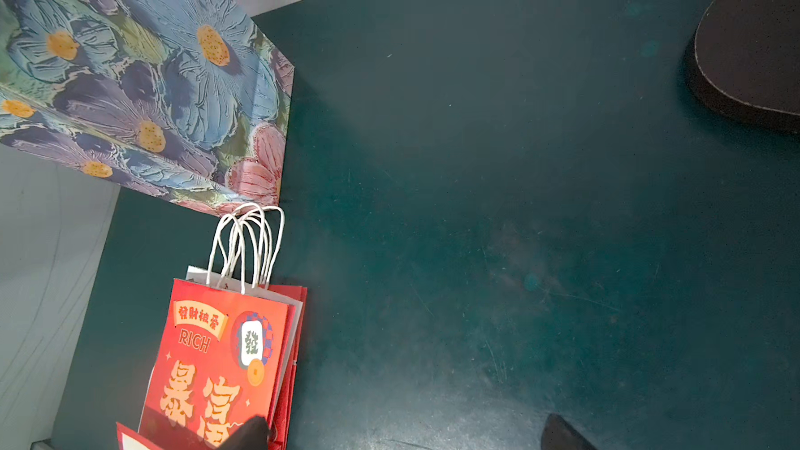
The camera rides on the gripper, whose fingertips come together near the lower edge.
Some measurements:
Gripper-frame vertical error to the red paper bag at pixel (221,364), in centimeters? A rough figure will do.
17 cm down.
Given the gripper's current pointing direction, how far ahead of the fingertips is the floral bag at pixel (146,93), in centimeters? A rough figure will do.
25 cm.
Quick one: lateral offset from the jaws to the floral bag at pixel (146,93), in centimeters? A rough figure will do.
24 cm to the left.
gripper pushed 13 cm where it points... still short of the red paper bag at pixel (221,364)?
Yes.
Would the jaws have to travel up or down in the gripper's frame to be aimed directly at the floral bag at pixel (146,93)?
Up.
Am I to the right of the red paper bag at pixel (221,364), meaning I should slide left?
Yes.
